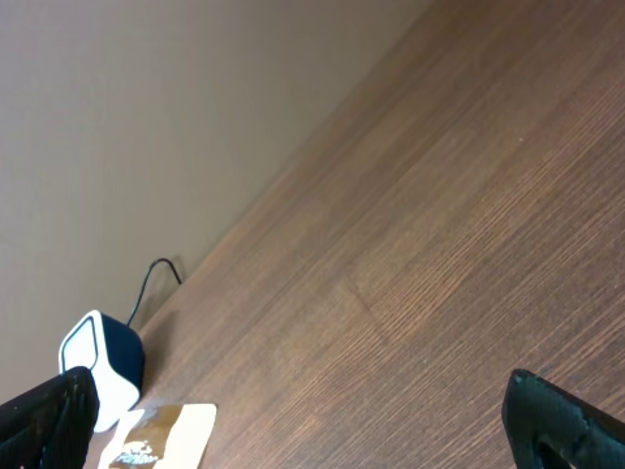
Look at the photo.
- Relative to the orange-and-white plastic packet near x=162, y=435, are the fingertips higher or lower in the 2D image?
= higher
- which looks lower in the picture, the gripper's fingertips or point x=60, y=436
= point x=60, y=436
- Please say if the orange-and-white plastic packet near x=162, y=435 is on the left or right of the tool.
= left
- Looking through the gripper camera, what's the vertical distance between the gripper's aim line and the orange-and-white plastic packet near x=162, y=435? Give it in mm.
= down 286
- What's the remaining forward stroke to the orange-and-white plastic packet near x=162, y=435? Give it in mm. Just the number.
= 224
